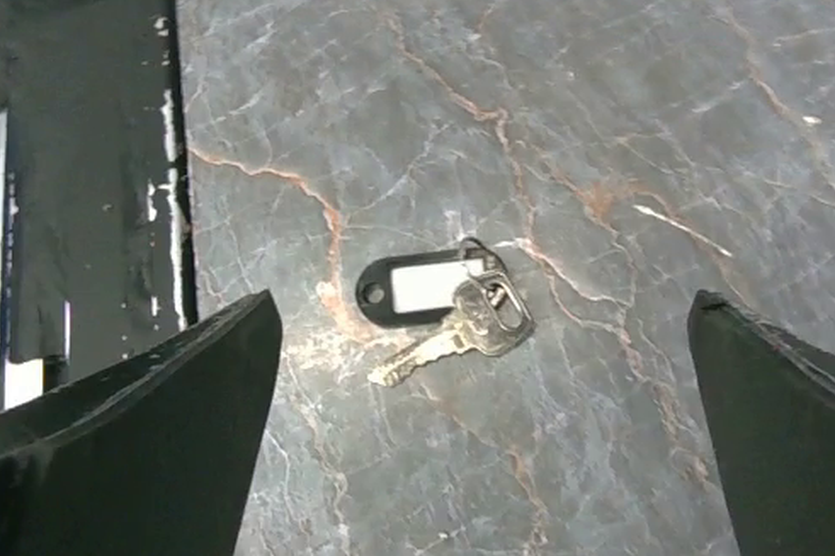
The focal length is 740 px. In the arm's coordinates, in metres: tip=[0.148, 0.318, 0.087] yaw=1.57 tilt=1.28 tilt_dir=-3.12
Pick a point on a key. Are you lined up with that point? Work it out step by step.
Key: pixel (487, 325)
Spot straight below the gripper: (504, 379)
Offset right in the image: about -0.005 m
Offset up in the image: about 0.016 m
Image right, in the arm's axes = (cos(yaw), sin(yaw)) = (cos(1.57), sin(1.57)) = (0.001, 1.000)
Image up, in the arm's axes = (-sin(yaw), cos(yaw)) = (-1.000, 0.001)
Move = offset right * image right + offset up * image up = -0.005 * (0.001, 1.000) + 0.016 * (-1.000, 0.001) = (-0.016, -0.005) m
New position = tip + move = (0.148, 0.318) + (-0.016, -0.005) = (0.132, 0.313) m
Distance to move = sqrt((-0.016)^2 + (-0.005)^2) = 0.017 m
Lined up (within 0.02 m)? 0.017 < 0.02, so yes
